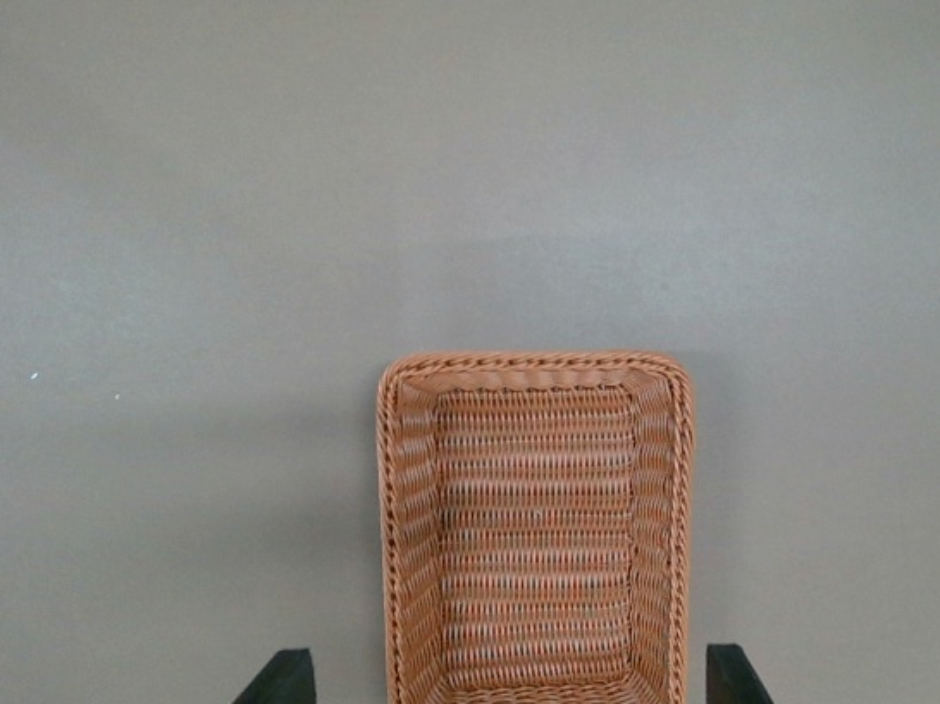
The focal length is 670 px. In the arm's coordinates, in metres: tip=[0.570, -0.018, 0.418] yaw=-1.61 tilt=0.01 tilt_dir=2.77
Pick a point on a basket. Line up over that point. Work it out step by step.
Basket: at (534, 469)
Where the gripper would land: (538, 428)
Error right in the image: about -0.005 m
Error up in the image: about -0.034 m
Image right, in the arm's axes = (cos(yaw), sin(yaw)) = (cos(-1.61), sin(-1.61)) = (-0.039, -0.999)
Image up, in the arm's axes = (-sin(yaw), cos(yaw)) = (0.999, -0.039)
Move = error right * image right + error up * image up = -0.005 * (-0.039, -0.999) + (-0.034) * (0.999, -0.039) = (-0.034, 0.006) m
New position = tip + move = (0.570, -0.018) + (-0.034, 0.006) = (0.536, -0.012) m
Length of the move = sqrt((-0.034)^2 + 0.006^2) = 0.035 m
Lined up to begin with (within 0.02 m)? 0.035 >= 0.02, so no
